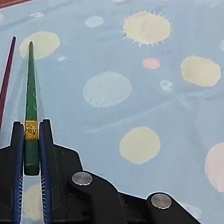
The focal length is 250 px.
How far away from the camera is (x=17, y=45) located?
0.30 metres

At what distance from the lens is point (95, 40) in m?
0.30

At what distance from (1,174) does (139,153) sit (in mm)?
147

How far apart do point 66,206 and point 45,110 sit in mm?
180

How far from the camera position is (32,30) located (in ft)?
1.04

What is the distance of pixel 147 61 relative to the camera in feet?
0.90

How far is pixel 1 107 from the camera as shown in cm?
24.3

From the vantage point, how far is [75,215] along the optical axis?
0.07m

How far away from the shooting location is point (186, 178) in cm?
19.8

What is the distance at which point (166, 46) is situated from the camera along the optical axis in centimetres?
28.6

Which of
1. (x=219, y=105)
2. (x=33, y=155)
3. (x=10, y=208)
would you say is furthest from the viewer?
(x=219, y=105)

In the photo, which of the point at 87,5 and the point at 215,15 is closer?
the point at 215,15

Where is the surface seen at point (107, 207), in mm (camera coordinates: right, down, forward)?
(0, 27, 70)

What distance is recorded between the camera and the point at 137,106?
240mm

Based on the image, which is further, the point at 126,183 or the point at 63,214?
the point at 126,183

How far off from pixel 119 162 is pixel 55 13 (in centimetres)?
23.5

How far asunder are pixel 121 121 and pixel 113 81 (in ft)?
0.16

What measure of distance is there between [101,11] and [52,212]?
313 millimetres

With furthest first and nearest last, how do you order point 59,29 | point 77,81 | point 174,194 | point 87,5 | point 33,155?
point 87,5 → point 59,29 → point 77,81 → point 174,194 → point 33,155

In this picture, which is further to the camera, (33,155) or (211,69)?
(211,69)

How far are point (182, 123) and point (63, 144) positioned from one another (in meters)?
0.11

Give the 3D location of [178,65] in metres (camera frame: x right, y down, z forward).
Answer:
(0.073, -0.047, 0.269)

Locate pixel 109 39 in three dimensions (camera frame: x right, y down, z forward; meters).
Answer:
(-0.002, -0.085, 0.298)
